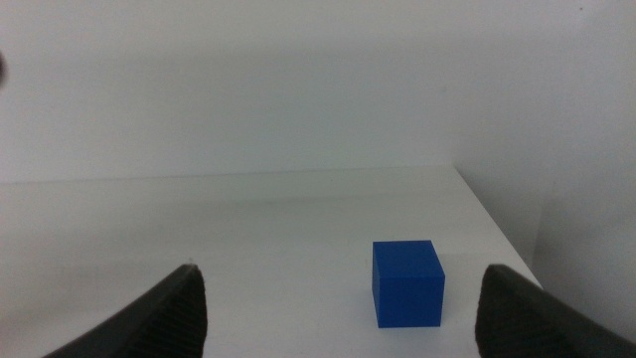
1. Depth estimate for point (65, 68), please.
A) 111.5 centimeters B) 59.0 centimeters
B) 59.0 centimeters
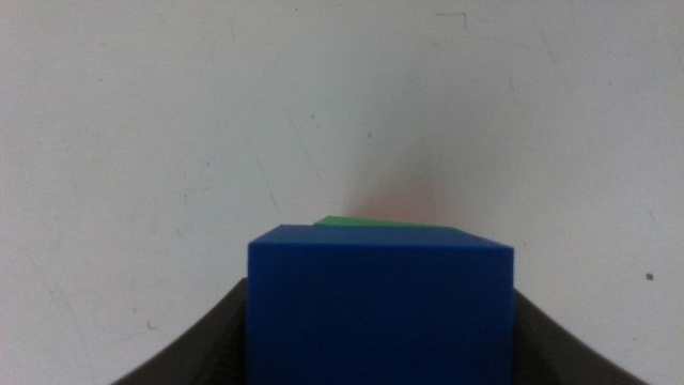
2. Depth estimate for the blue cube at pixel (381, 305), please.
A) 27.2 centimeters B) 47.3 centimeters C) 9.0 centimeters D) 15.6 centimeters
C) 9.0 centimeters
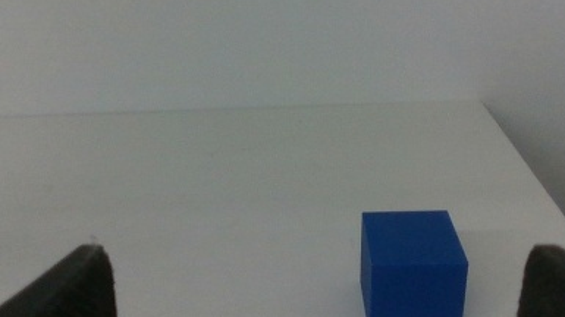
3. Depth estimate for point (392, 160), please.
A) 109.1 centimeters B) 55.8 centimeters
B) 55.8 centimeters
